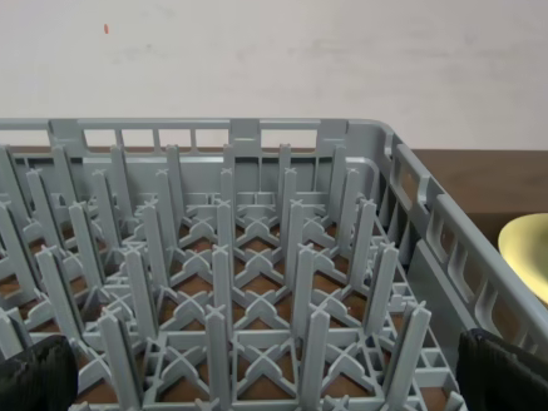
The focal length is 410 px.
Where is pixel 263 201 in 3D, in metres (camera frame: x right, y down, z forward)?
(-0.012, -0.005, 0.459)

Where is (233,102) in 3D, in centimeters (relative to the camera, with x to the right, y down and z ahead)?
(-5.7, -14.6, 57.7)

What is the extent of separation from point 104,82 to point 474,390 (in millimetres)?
586

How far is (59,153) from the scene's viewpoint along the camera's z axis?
422mm

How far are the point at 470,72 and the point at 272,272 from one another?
0.426 metres

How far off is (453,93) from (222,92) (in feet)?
1.069

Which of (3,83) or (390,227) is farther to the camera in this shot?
(3,83)

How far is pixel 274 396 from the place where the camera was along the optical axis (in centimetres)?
25.4

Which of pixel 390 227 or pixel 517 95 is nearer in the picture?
pixel 390 227

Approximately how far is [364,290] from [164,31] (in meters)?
0.416

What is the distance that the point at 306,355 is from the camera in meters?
0.221

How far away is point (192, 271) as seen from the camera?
13.80 inches

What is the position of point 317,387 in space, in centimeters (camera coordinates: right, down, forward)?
(2.5, 10.5, 23.4)

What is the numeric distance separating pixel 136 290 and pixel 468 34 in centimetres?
53.2

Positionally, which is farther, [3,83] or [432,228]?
[3,83]

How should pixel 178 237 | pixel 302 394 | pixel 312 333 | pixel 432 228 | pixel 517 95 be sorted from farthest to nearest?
pixel 517 95
pixel 178 237
pixel 432 228
pixel 302 394
pixel 312 333

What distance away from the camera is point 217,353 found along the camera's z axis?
21.5 centimetres

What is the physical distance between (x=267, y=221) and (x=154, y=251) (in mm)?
145

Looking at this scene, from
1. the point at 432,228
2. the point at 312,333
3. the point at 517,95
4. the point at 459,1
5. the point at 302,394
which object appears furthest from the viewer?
the point at 517,95

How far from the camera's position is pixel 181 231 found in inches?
16.17

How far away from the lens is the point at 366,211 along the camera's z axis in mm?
299

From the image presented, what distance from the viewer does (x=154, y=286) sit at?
323 millimetres

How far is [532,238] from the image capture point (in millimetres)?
399
